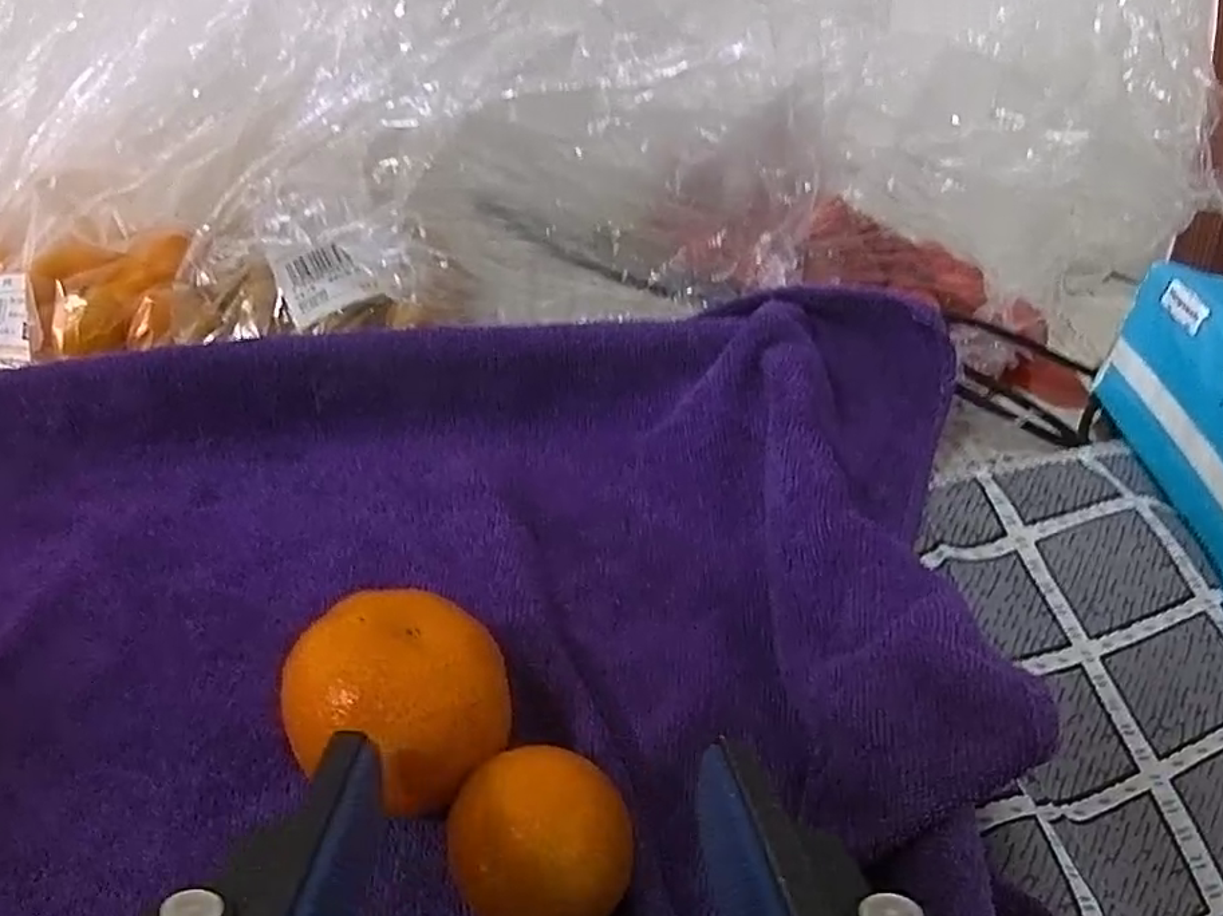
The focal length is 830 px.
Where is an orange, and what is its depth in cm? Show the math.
Position in the image: (536, 838)
Opposite edges: (451, 871), (627, 813)
Size in pixels = √((627 - 451)² + (871 - 813)²) = 185 px
Actual size ≈ 3.0 cm
Distance = focal length × actual size / size in pixels = 830 × 3.0 / 185 = 13.5 cm
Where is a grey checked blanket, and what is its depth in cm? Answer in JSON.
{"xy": [1198, 802], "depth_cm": 13.3}
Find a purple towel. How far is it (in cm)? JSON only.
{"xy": [677, 518], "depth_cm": 21.1}
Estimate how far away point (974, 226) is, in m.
0.286
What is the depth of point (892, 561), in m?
0.154
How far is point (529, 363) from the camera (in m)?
0.229
